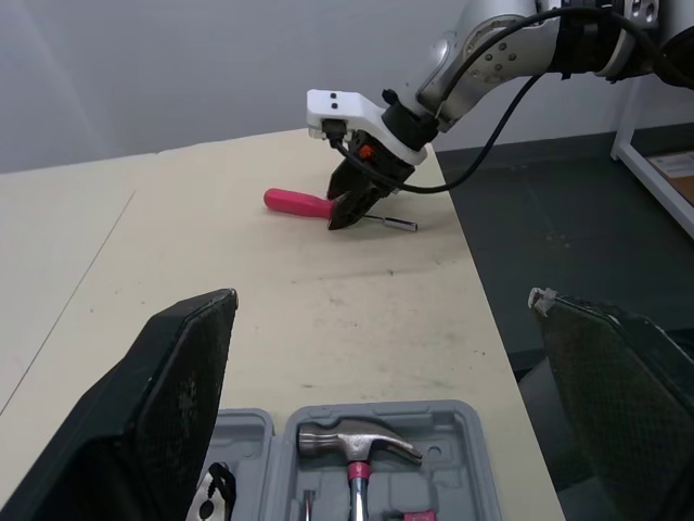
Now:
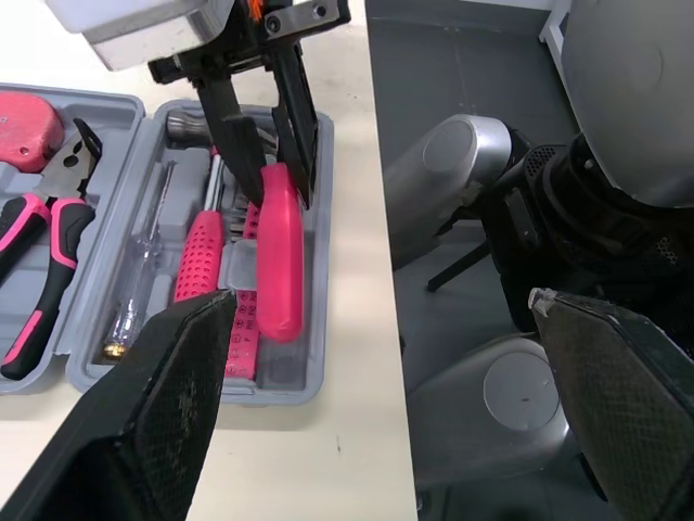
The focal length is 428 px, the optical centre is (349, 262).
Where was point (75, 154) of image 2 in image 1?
[210, 499]
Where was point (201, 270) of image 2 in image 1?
out of view
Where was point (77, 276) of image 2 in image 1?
out of view
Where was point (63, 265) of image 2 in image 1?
out of view
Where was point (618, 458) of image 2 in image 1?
on the gripper
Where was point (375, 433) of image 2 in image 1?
out of view
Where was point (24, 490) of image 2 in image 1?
on the gripper
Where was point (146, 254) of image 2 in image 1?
out of view
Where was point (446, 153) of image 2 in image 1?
hidden
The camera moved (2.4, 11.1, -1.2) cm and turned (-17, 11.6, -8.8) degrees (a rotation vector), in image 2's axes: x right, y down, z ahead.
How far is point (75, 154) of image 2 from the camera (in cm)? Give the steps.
In image 1: (210, 499)
Lens distortion: small
Without the rotation = (210, 499) rotated by (17, -11.6, 8.8) degrees = (101, 338)
Shift in y = 338 - 154 = 184 px
Pixels from centre = 338 - 262 = 76 px
Depth = (focal length * move down - pixels from centre * move ahead) / shift = (428 * 11.1 - 76 * (-1.2)) / 184 = (4750.8 - (-91.2)) / 184 = 4842 / 184 = 26.3 cm
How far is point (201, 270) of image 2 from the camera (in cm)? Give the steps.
In image 1: out of view, so can't triangulate
Depth ≈ 22.3 cm
